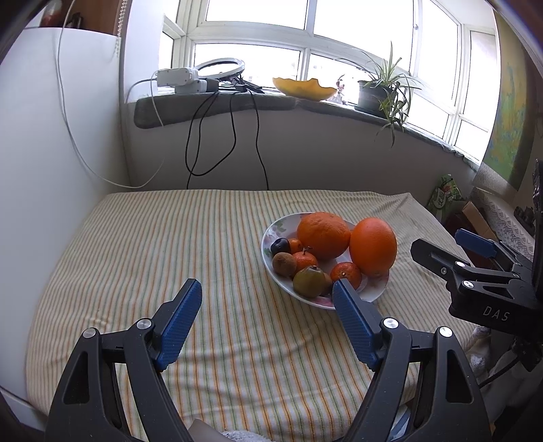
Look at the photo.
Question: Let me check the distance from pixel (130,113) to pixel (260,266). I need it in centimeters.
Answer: I get 50.6 centimetres.

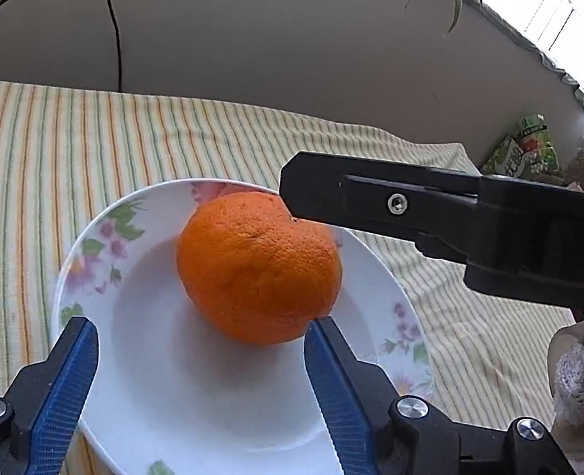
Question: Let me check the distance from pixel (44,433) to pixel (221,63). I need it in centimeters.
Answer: I get 46.1 centimetres.

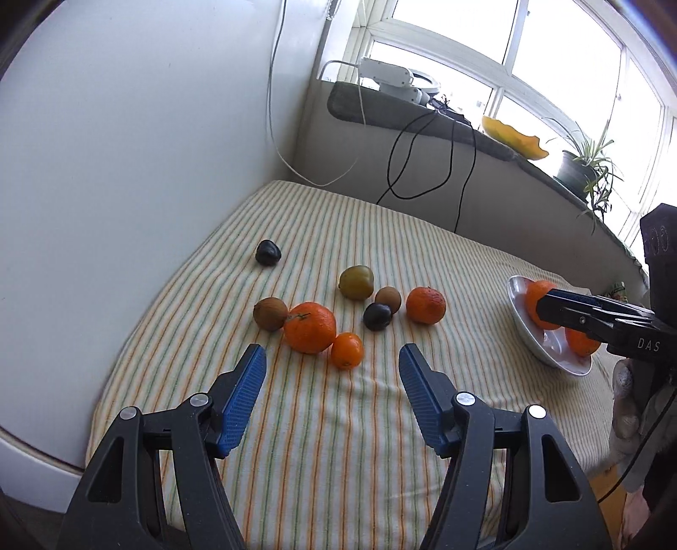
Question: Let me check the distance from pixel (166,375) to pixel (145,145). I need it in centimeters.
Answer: I get 15.6 centimetres.

